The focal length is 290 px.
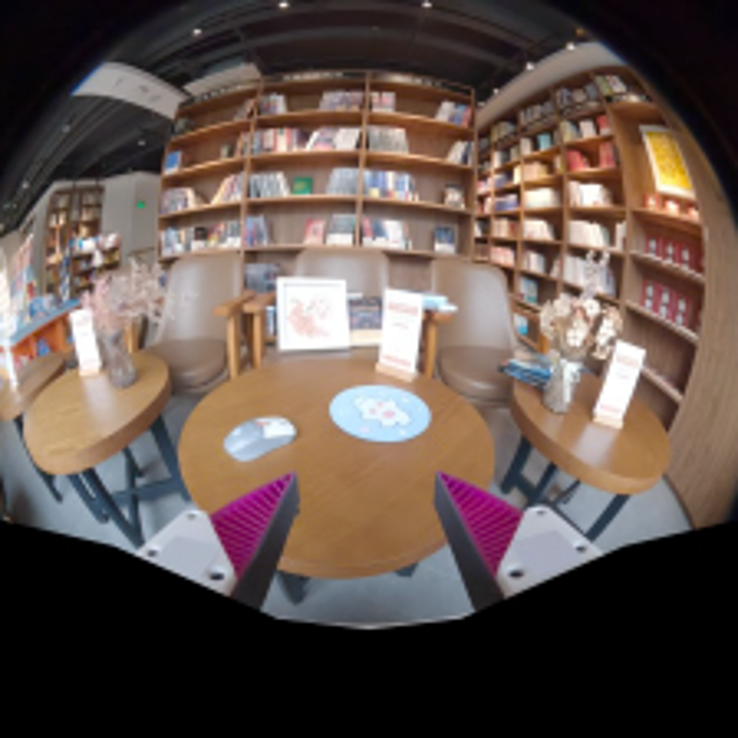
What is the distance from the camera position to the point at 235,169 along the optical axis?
5.653 feet

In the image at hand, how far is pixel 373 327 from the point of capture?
120.6 centimetres

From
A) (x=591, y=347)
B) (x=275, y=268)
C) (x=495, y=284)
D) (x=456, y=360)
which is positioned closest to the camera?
(x=591, y=347)

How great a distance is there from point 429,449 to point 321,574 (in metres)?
0.280

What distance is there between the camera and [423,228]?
7.116 ft

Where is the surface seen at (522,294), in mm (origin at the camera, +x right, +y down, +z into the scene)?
(1770, -845, 2934)

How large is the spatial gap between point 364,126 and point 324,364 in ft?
6.246

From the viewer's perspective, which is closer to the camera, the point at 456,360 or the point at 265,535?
the point at 265,535

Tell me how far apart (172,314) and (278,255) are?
1228 mm

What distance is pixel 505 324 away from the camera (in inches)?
52.66

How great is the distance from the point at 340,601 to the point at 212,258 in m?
1.488

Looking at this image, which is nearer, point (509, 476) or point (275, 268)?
point (509, 476)

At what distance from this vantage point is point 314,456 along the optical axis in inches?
17.44

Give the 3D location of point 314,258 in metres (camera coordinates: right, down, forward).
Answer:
(-0.252, -0.503, 1.249)

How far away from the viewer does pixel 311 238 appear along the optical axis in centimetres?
211.9

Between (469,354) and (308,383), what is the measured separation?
2.641 feet

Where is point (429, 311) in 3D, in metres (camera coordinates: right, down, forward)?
(0.220, -0.205, 1.019)

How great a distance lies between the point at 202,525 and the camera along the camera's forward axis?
0.084 m

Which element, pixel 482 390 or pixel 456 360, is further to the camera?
pixel 456 360

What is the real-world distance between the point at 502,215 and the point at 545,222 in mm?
1151

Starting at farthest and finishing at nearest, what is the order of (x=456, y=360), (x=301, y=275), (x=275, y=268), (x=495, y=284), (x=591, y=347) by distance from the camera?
(x=275, y=268) > (x=495, y=284) > (x=301, y=275) > (x=456, y=360) > (x=591, y=347)

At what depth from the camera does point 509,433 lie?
141.6 cm

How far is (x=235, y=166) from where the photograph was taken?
1.662 m
